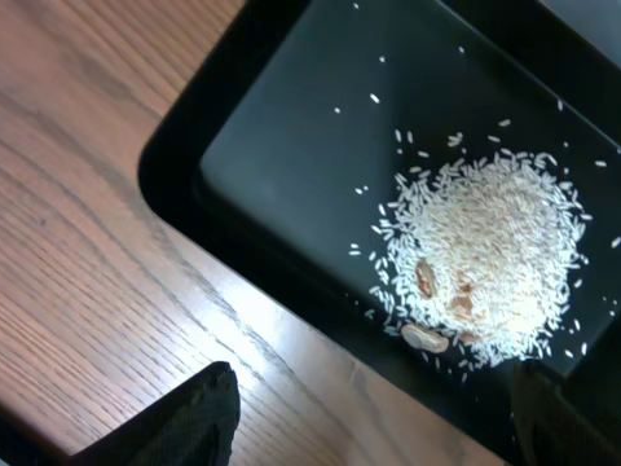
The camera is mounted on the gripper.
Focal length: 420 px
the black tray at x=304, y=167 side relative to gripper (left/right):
left
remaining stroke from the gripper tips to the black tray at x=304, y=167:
15.6 cm
